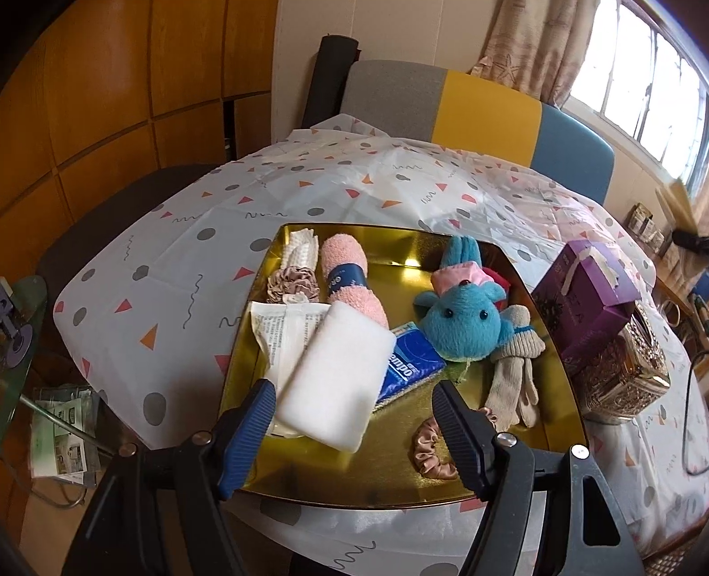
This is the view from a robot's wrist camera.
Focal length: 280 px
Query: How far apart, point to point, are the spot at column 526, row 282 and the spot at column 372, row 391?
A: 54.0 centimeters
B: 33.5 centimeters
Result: B
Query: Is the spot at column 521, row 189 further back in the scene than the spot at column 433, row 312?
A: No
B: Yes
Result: B
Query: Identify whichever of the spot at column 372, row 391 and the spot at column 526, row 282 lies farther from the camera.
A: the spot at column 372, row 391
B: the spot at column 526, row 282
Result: B
